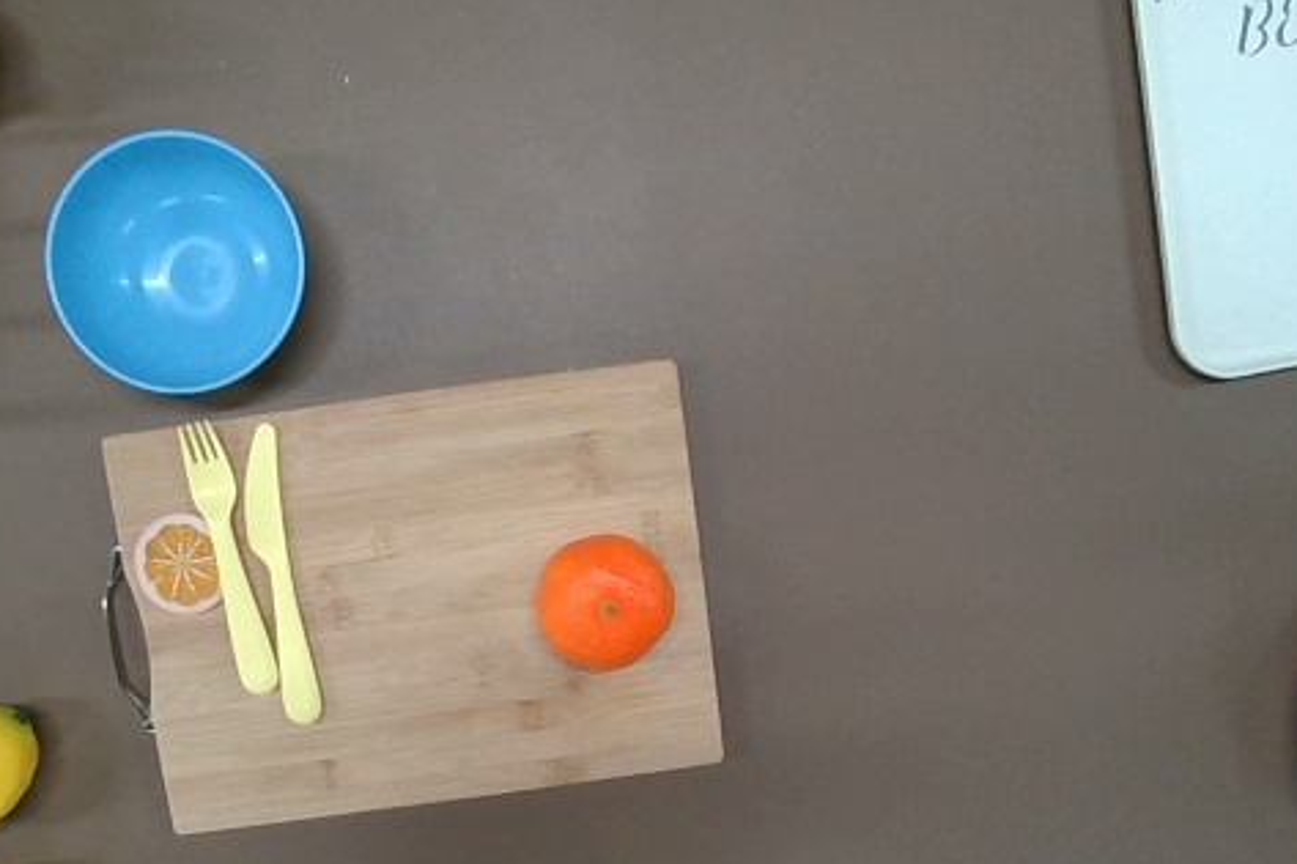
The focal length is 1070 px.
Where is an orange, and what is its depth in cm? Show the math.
Position in the image: (604, 602)
Edges: (555, 649), (650, 554)
Span in pixels = √((650 - 555)² + (649 - 554)²) = 134 px
Actual span ≈ 7.2 cm
Depth = focal length · actual span / span in pixels = 1070 · 7.2 / 134 = 57.5 cm
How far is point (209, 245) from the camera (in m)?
0.590
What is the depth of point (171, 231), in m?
0.586
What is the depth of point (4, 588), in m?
0.618
